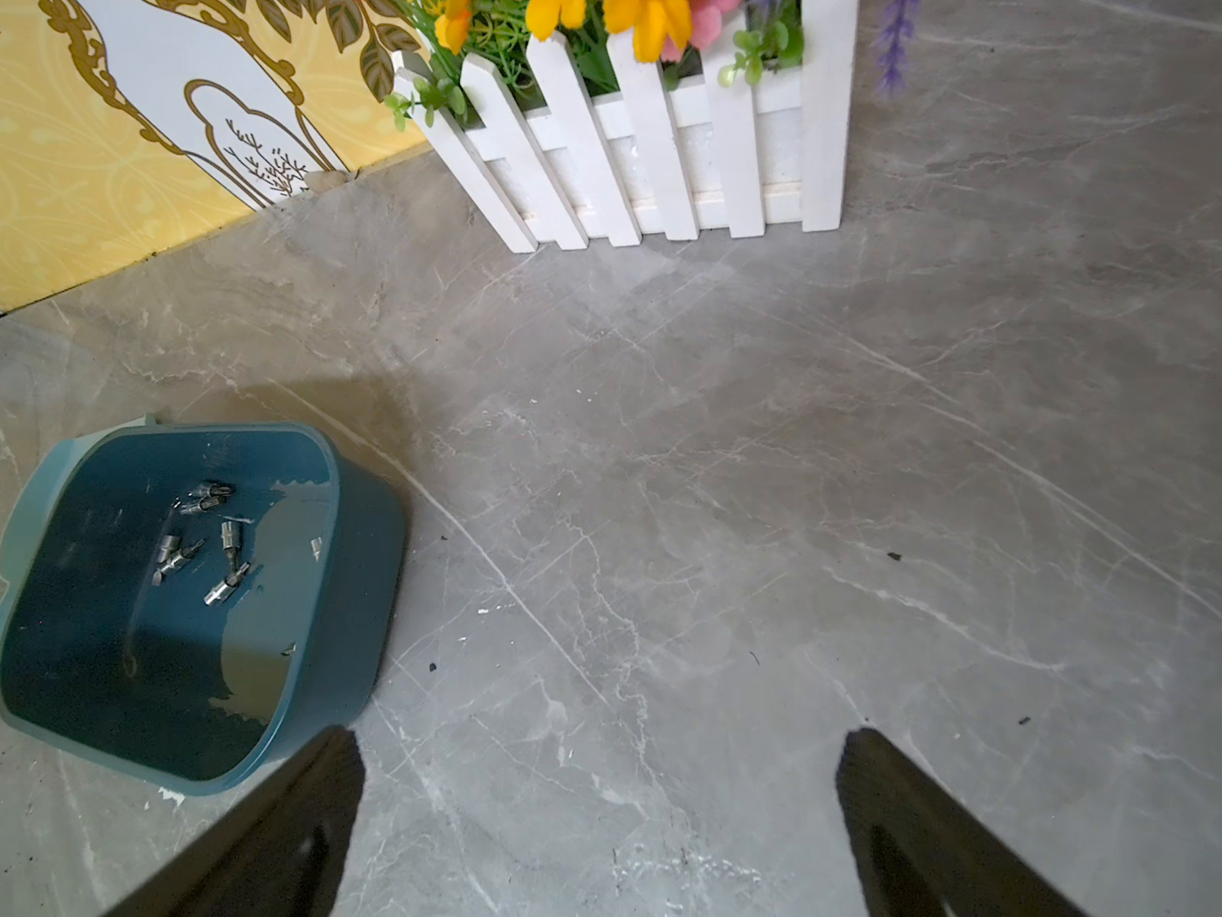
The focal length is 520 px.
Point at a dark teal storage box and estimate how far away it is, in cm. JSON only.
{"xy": [174, 689], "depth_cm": 33.5}
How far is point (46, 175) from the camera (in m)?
0.480
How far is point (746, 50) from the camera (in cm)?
17.9
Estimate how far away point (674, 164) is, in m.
0.256
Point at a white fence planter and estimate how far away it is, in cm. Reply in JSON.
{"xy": [638, 160], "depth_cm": 26.7}
